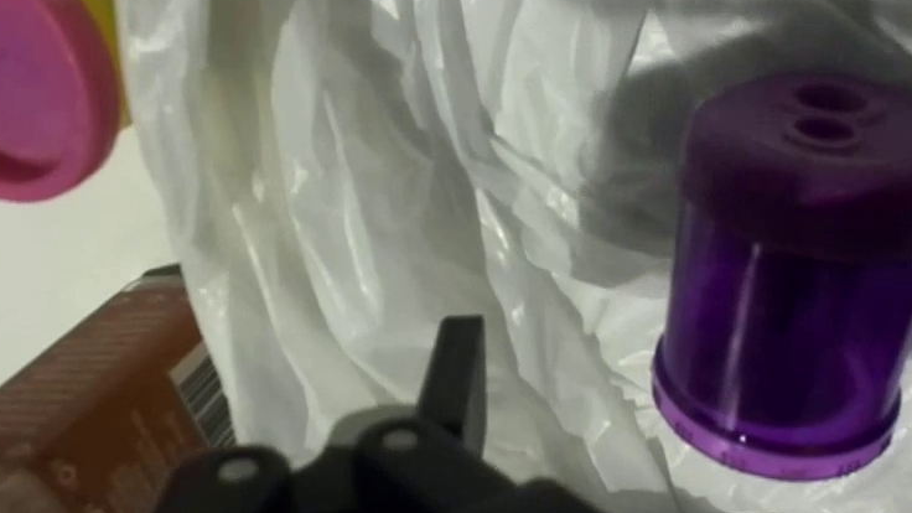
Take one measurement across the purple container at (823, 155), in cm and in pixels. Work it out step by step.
Actual span: about 7.0 cm
Edges: (765, 474), (844, 77)
Apparent span = sqrt((844 - 765)^2 + (474 - 77)^2) = 405 px
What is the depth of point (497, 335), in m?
0.199
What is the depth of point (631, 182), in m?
0.187
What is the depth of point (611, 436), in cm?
20.8
